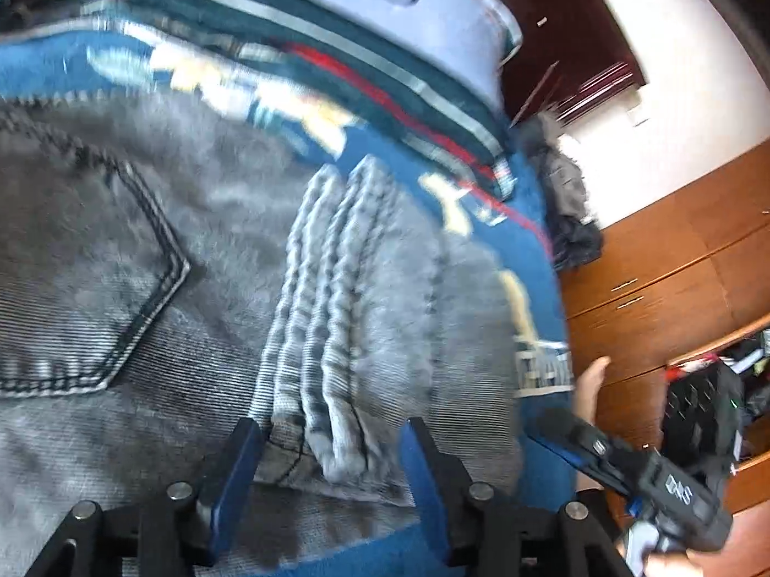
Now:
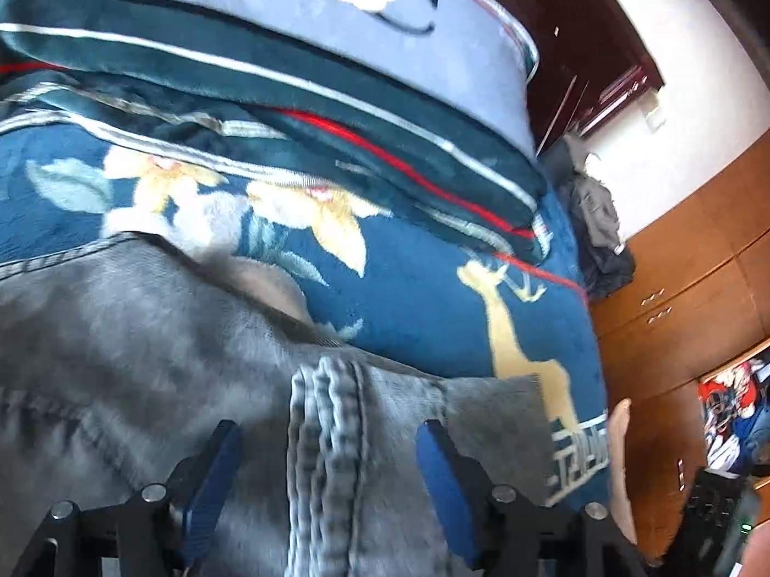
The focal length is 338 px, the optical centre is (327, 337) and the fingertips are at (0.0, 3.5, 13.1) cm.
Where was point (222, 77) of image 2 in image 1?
[242, 17]
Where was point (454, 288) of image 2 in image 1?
[416, 190]
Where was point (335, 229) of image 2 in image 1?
[321, 124]
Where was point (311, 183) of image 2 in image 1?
[305, 91]
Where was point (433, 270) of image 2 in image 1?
[399, 173]
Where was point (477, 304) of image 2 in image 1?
[434, 203]
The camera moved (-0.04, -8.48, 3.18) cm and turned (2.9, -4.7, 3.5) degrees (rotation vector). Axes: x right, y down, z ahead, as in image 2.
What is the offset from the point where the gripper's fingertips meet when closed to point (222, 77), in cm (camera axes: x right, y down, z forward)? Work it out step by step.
Same point in image 1: (242, 17)
Lens distortion: too large to triangulate
Depth by eye ≈ 17.4 cm
Right of the camera ≈ -7.3 cm
Down from the camera ≈ -18.0 cm
Offset = (right, down, depth) − fingertips = (-7.3, -18.0, 17.4) − (0.0, 3.5, 13.1) = (-7.3, -21.5, 4.3) cm
Between the fingers? no
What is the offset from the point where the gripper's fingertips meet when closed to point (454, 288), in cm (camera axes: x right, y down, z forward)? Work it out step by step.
Same point in image 1: (416, 190)
Lens distortion: too large to triangulate
Depth by eye ≈ 22.9 cm
Right of the camera ≈ 9.1 cm
Down from the camera ≈ -3.5 cm
Offset = (right, down, depth) − fingertips = (9.1, -3.5, 22.9) − (0.0, 3.5, 13.1) = (9.1, -7.0, 9.8) cm
Between the fingers? no
